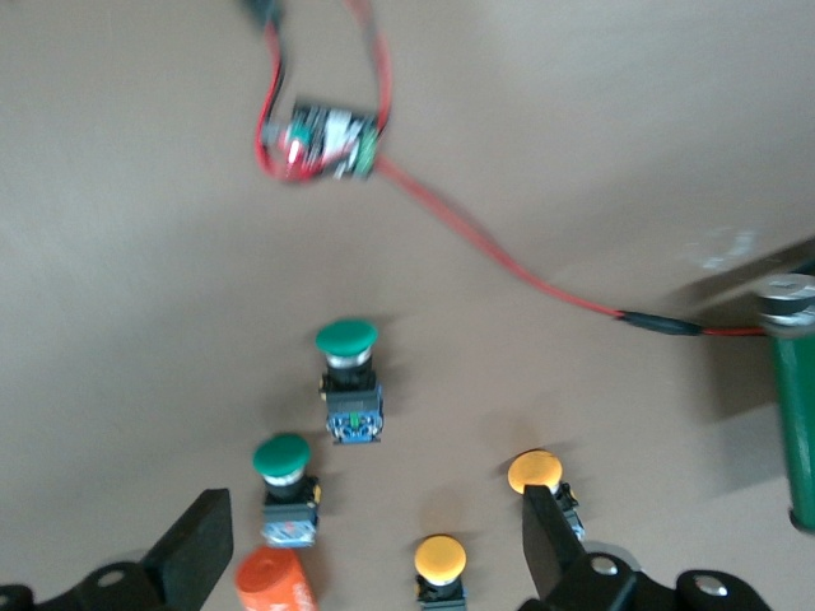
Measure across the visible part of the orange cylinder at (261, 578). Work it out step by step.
Physical span ≈ 5.3 cm
Opposite edges: (234, 578), (307, 578)
Span in pixels = 307 - 234 = 73 px
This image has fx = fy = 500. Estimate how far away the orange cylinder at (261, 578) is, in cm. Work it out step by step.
Depth = focal length × physical span / span in pixels = 500 × 5.3 / 73 = 36.3 cm
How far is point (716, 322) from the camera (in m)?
0.34
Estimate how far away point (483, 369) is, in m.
0.34
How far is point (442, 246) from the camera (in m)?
0.31
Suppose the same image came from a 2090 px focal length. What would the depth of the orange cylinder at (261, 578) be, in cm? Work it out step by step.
Depth = focal length × physical span / span in pixels = 2090 × 5.3 / 73 = 151.7 cm
